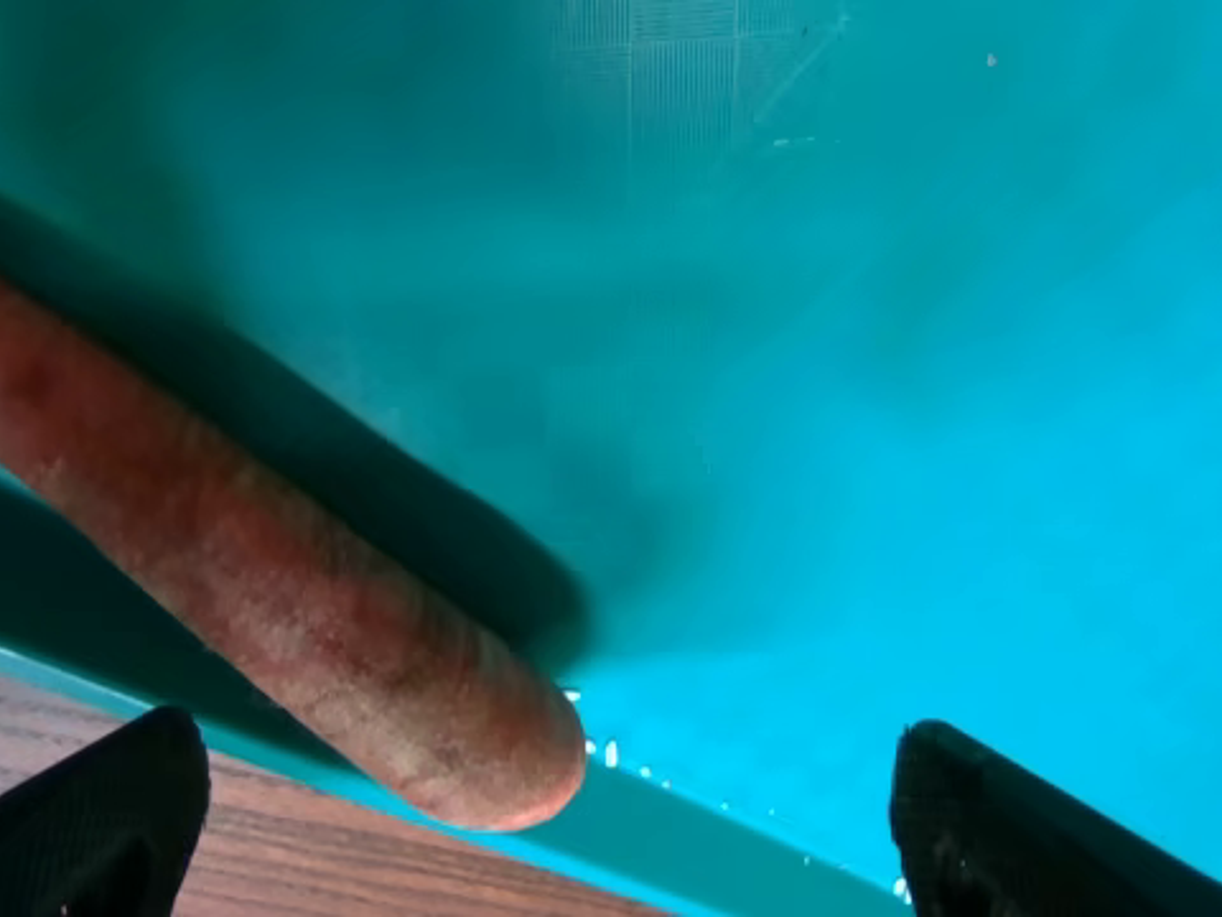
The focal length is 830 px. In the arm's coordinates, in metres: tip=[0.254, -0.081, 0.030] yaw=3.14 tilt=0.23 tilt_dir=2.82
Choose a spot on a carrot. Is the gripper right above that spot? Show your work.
Carrot: pixel (337, 632)
Where the gripper would land: (492, 550)
Offset right in the picture ≈ -0.023 m
Offset up in the picture ≈ 0.007 m, after correcting for the viewing angle (in raw pixels, the point is below the landing spot)
Picture right, in the arm's axes = (cos(yaw), sin(yaw)) = (cos(3.14), sin(3.14)) = (-1.000, 0.002)
Picture up, in the arm's axes = (-sin(yaw), cos(yaw)) = (-0.002, -1.000)
Move = offset right · picture right + offset up · picture up = -0.023 · (-1.000, 0.002) + 0.007 · (-0.002, -1.000) = (0.023, -0.007) m
Goal = tip + move = (0.254, -0.081) + (0.023, -0.007) = (0.277, -0.088) m
Distance to move = √(0.023² + (-0.007)²) = 0.024 m
Lined up (within 0.02 m)? 0.024 ≥ 0.02, so no
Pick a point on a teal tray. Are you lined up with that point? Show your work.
Teal tray: pixel (790, 322)
Where the gripper would land: (492, 550)
Offset right in the picture ≈ 0.044 m
Offset up in the picture ≈ 0.035 m
Picture right, in the arm's axes = (cos(yaw), sin(yaw)) = (cos(3.14), sin(3.14)) = (-1.000, 0.002)
Picture up, in the arm's axes = (-sin(yaw), cos(yaw)) = (-0.002, -1.000)
Move = offset right · picture right + offset up · picture up = 0.044 · (-1.000, 0.002) + 0.035 · (-0.002, -1.000) = (-0.044, -0.035) m
Goal = tip + move = (0.254, -0.081) + (-0.044, -0.035) = (0.210, -0.116) m
Distance to move = √((-0.044)² + (-0.035)²) = 0.056 m
Lined up (within 0.02 m)? 0.056 ≥ 0.02, so no
